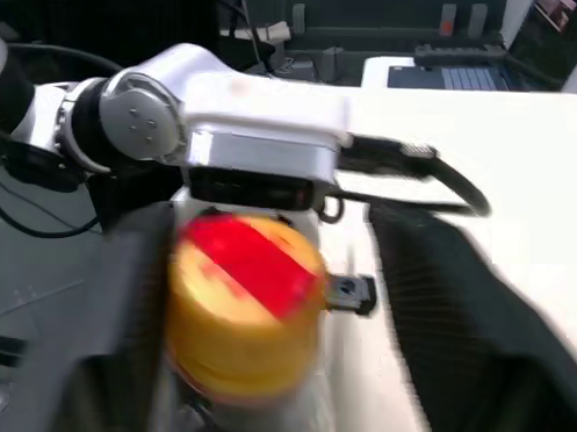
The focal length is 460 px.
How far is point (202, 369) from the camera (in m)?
0.082
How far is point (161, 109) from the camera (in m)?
0.253
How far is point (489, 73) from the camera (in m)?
0.919
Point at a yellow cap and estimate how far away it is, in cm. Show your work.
Position in the image: (249, 278)
Opposite edges: (169, 301), (320, 313)
Size in the image = sqrt((320 - 169)^2 + (313 - 301)^2) = 151 px
Physical size ≈ 2.8 cm
Depth = focal length * physical size / size in the image = 460 * 2.8 / 151 = 8.5 cm
